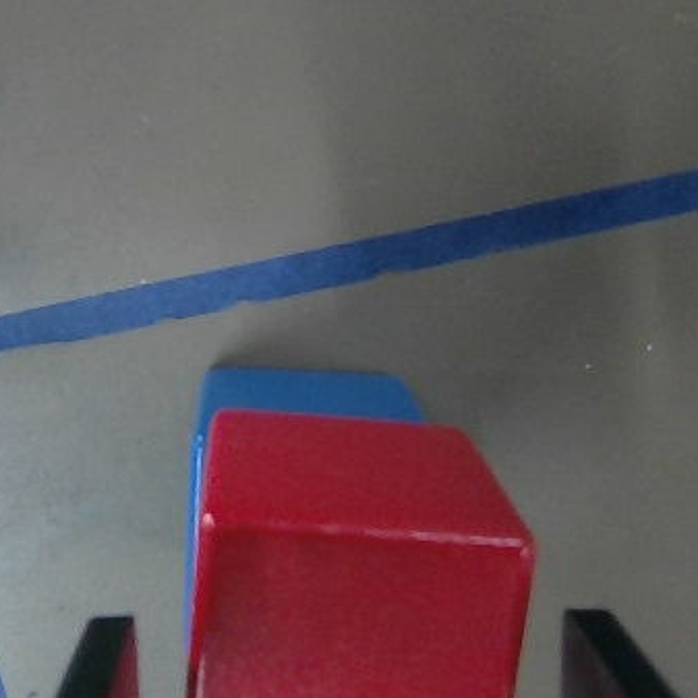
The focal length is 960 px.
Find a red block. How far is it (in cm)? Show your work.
Position in the image: (361, 597)
Opposite edges: (195, 604), (522, 627)
Size in the image = √((522 − 195)² + (627 − 604)²) = 328 px
Real size ≈ 4.9 cm
Distance = focal length × real size ÷ size in the image = 960 × 4.9 ÷ 328 = 14.3 cm
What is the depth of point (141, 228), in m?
0.225
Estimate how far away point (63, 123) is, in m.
0.220
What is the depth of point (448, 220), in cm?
22.7
